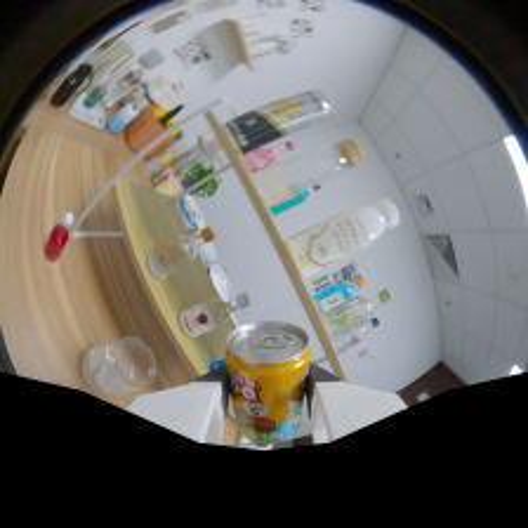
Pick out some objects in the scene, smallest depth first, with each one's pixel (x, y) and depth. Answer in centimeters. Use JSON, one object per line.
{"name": "clear bottle brown cap", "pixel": [347, 149], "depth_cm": 21.1}
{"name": "clear plastic cup", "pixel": [121, 366], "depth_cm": 21.4}
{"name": "clear glass bottle", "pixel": [284, 185], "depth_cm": 22.3}
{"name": "clear glass bottle", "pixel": [166, 260], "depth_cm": 23.5}
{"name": "clear glass bottle", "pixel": [208, 317], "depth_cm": 24.2}
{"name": "clear bottle brown cap", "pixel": [208, 234], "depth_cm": 24.2}
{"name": "teal tube", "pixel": [302, 196], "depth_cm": 33.0}
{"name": "orange pot", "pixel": [144, 128], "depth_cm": 50.6}

